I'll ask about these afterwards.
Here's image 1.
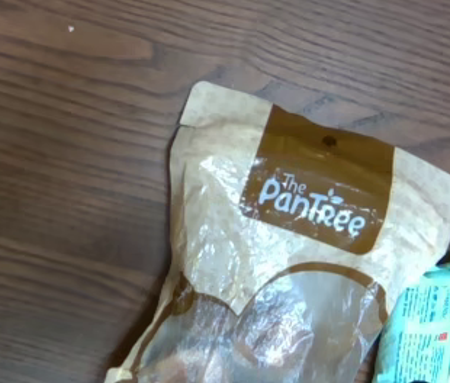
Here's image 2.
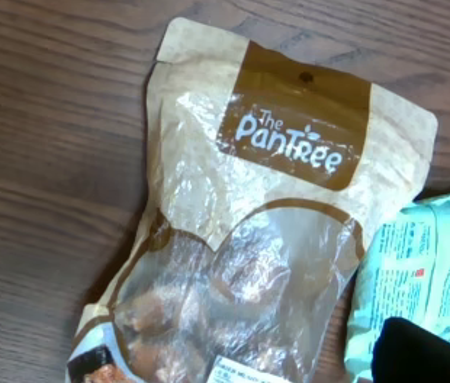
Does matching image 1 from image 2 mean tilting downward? No
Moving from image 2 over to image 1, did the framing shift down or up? Up
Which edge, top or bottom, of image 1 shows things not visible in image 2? Top
